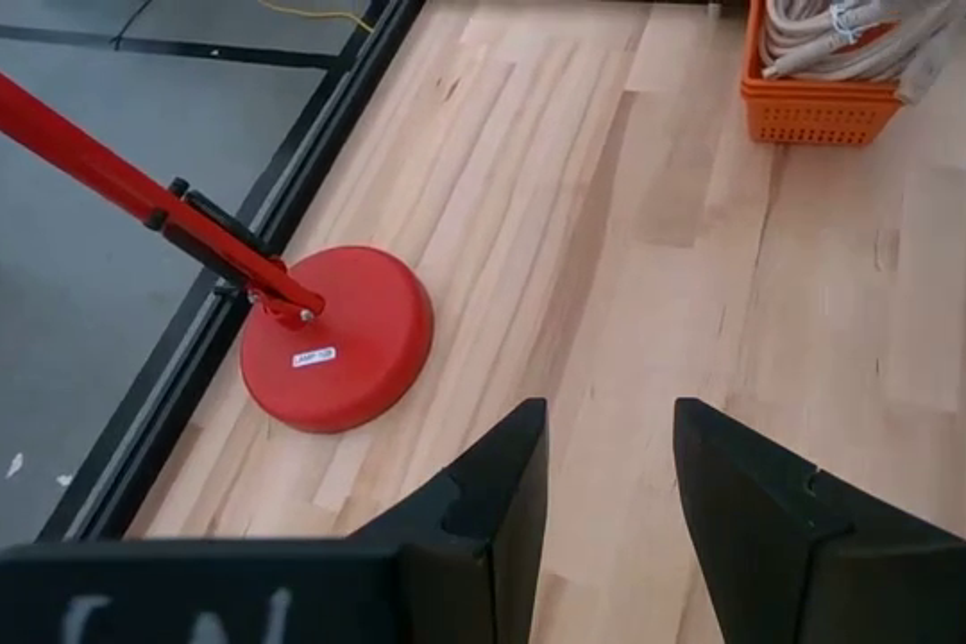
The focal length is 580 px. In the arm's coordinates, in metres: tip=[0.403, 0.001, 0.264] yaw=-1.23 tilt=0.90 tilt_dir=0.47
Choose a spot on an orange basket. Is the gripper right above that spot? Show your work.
Orange basket: pixel (830, 113)
Going straight down, the gripper lands at: (654, 592)
Gap right in the picture: about 0.152 m
Gap up in the picture: about 0.302 m
Picture right, in the arm's axes = (cos(yaw), sin(yaw)) = (cos(-1.23), sin(-1.23)) = (0.334, -0.942)
Picture up, in the arm's axes = (-sin(yaw), cos(yaw)) = (0.942, 0.334)
Move = gap right * picture right + gap up * picture up = 0.152 * (0.334, -0.942) + 0.302 * (0.942, 0.334) = (0.335, -0.042) m
Goal = tip + move = (0.403, 0.001) + (0.335, -0.042) = (0.738, -0.041) m
Distance to move = sqrt(0.335^2 + (-0.042)^2) = 0.338 m
Lined up (within 0.02 m)? 0.338 >= 0.02, so no
